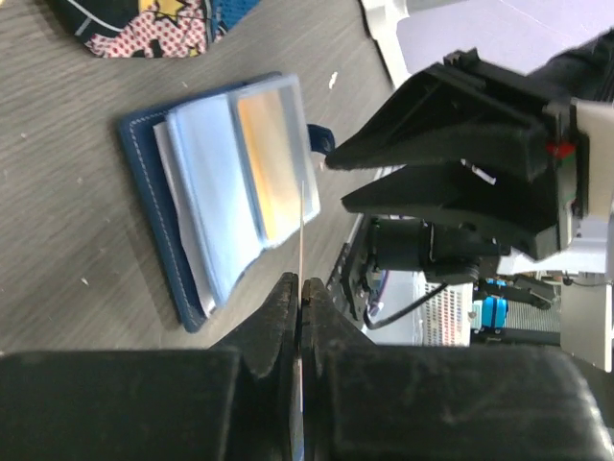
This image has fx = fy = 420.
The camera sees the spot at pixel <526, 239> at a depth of 8.1 inches.
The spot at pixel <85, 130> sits 5.9 inches from the camera.
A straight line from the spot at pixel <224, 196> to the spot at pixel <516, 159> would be 5.4 inches long.
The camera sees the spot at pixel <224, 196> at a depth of 8.4 inches.
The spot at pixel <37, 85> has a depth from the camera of 5.3 inches.
